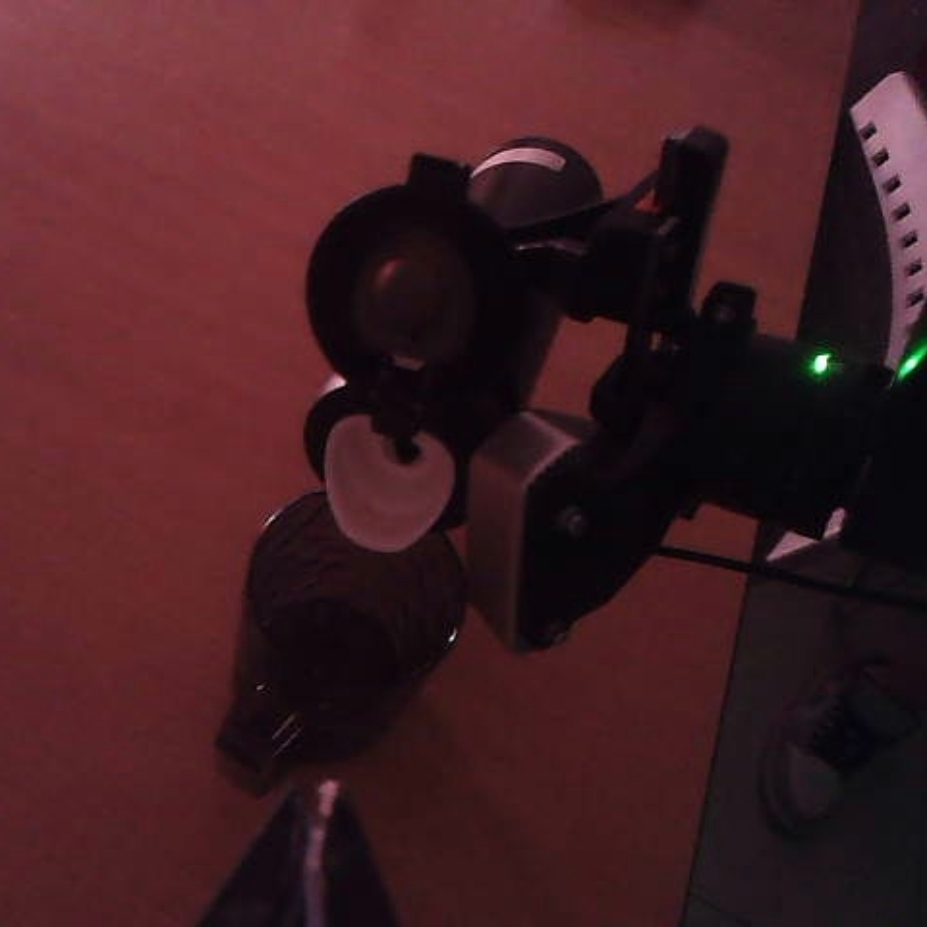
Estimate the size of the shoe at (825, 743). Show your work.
Physical span ≈ 21.9 cm
Edge pixels: (765, 804), (880, 690)
Span in pixels = sqrt((880 - 765)^2 + (804 - 690)^2) = 162 px
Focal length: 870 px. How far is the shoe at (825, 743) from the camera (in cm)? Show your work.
Distance = focal length * physical span / span in pixels = 870 * 21.9 / 162 = 117.6 cm
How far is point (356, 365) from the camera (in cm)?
24.8
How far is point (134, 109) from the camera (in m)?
0.57
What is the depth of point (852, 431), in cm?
25.5
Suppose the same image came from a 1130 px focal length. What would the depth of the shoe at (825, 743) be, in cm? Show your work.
Distance = focal length * physical span / span in pixels = 1130 * 21.9 / 162 = 152.8 cm
